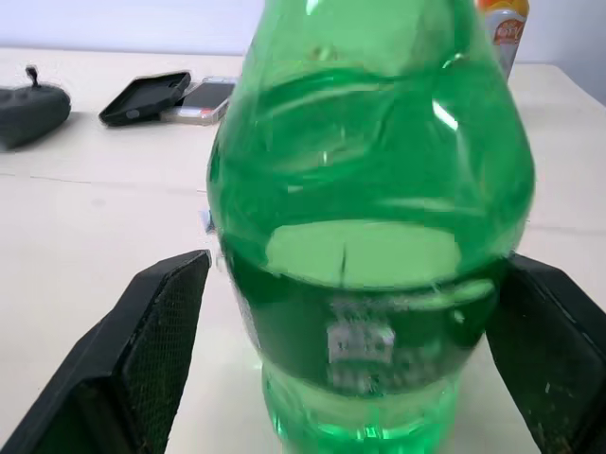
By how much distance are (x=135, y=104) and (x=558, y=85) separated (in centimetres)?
49.9

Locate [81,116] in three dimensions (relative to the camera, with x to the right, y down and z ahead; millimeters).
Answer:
(-239, -122, 407)

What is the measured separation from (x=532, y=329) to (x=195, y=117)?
36.5 cm

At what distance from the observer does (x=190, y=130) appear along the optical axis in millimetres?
372

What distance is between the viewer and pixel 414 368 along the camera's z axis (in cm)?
7.4

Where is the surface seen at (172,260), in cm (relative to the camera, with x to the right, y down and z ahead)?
(-2.8, 0.8, 8.4)

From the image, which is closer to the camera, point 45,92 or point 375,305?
point 375,305

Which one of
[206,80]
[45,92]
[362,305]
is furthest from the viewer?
[206,80]

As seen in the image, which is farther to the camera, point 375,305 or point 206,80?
point 206,80

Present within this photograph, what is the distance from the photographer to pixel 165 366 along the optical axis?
2.76 inches

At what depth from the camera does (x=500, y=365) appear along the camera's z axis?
0.267ft

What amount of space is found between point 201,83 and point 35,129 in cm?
18.9

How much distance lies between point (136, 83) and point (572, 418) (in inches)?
19.41

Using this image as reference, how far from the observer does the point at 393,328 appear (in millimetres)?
66

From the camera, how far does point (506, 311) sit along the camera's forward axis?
80 millimetres

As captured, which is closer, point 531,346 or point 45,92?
point 531,346

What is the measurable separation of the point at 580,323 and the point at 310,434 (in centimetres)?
7.4

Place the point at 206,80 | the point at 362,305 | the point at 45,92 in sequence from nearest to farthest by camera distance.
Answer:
the point at 362,305 → the point at 45,92 → the point at 206,80

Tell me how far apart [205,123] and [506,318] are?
0.35 m

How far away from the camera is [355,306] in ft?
0.21

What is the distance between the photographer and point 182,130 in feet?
1.22

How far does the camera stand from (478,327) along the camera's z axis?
79 mm

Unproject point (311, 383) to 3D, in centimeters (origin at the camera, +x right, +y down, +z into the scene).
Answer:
(0.3, 3.4, 8.2)
